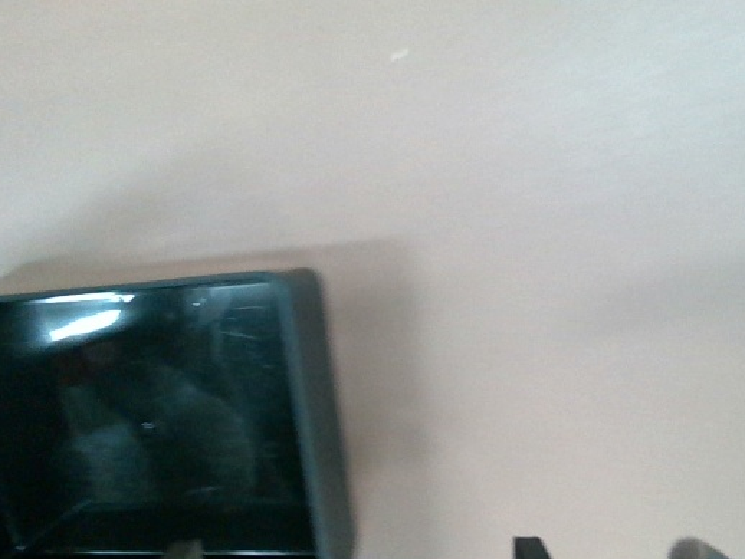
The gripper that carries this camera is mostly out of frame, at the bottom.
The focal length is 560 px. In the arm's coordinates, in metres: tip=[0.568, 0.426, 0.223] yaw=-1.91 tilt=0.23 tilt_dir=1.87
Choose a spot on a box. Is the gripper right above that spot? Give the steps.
Box: pixel (118, 423)
Spot straight below the gripper: (436, 351)
Error right in the picture: about -0.231 m
Error up in the picture: about -0.056 m
Picture right, in the arm's axes = (cos(yaw), sin(yaw)) = (cos(-1.91), sin(-1.91)) = (-0.333, -0.943)
Picture up, in the arm's axes = (-sin(yaw), cos(yaw)) = (0.943, -0.333)
Move = error right * picture right + error up * picture up = -0.231 * (-0.333, -0.943) + (-0.056) * (0.943, -0.333) = (0.024, 0.236) m
Goal = tip + move = (0.568, 0.426) + (0.024, 0.236) = (0.592, 0.662) m
Length of the move = sqrt(0.024^2 + 0.236^2) = 0.237 m
Lined up (within 0.02 m)? 0.237 >= 0.02, so no
